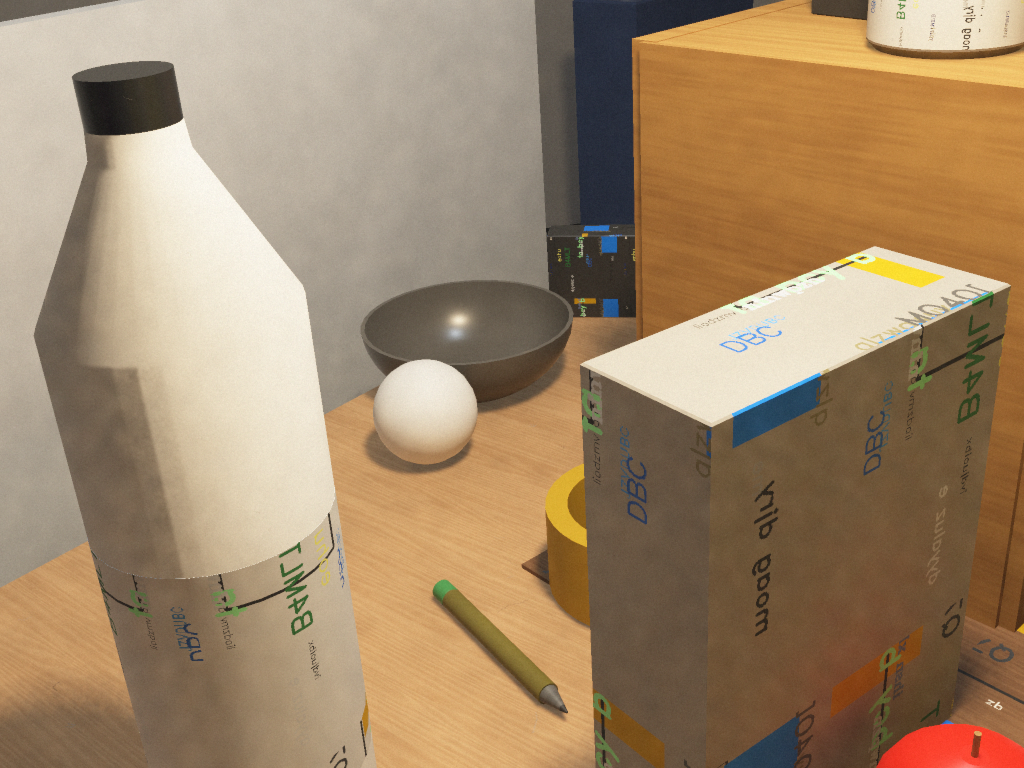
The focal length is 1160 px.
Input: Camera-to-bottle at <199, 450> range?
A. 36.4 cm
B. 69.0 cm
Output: A
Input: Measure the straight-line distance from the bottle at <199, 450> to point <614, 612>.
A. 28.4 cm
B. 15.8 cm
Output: B
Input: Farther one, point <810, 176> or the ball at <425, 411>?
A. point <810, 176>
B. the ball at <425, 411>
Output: B
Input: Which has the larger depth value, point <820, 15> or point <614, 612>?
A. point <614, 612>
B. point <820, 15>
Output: B
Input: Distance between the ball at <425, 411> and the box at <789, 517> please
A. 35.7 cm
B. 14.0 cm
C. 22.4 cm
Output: A
